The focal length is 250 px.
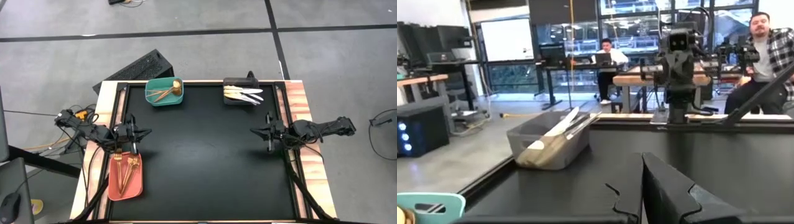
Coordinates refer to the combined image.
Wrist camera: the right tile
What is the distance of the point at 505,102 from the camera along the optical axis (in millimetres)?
5017

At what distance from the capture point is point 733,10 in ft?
12.819

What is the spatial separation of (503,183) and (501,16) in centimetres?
494.7

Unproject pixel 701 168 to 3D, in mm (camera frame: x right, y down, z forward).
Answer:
(217, 116, 497)

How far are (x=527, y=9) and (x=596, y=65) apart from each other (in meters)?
1.912

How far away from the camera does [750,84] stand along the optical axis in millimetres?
2472

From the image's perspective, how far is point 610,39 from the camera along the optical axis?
4.489 meters

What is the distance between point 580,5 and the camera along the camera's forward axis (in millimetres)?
4488

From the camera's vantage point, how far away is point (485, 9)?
15.979ft

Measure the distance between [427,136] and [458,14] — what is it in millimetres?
2629

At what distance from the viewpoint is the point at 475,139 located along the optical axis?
11.152ft

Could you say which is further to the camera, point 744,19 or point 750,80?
point 744,19

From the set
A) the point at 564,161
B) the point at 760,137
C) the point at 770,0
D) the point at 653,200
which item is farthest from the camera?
the point at 770,0

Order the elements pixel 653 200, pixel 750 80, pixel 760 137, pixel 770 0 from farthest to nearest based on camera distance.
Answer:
pixel 770 0 → pixel 750 80 → pixel 760 137 → pixel 653 200

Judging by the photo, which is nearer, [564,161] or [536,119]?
[564,161]

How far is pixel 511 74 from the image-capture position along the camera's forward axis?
16.402ft

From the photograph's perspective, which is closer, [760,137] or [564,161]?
[564,161]

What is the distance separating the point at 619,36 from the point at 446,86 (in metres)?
2.815

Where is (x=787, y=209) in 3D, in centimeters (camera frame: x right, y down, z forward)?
(28.9, 14.6, 34.9)

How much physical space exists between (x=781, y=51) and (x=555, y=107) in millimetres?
3276

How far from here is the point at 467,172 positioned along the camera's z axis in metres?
2.451

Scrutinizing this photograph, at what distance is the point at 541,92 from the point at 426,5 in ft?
7.202

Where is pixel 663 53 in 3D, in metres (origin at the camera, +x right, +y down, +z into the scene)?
(0.166, -0.144, 0.613)
